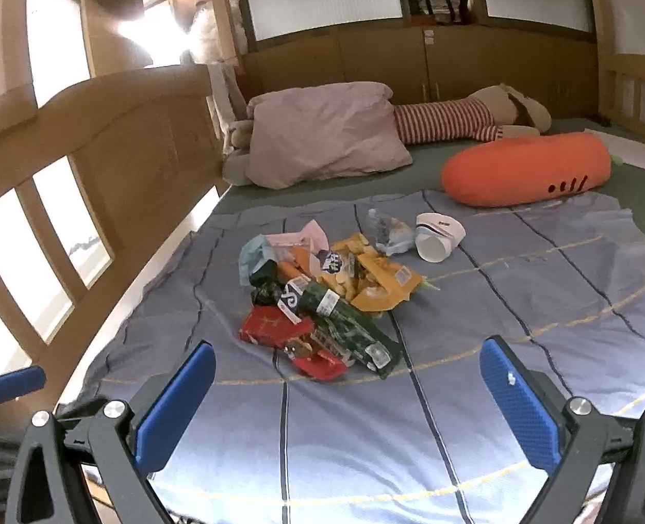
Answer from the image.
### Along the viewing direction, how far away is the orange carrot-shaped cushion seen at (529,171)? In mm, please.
529

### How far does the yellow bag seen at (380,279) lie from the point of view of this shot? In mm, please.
370

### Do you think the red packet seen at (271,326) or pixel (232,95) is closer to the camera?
red packet seen at (271,326)

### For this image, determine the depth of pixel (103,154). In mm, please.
511

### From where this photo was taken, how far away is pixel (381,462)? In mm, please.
264

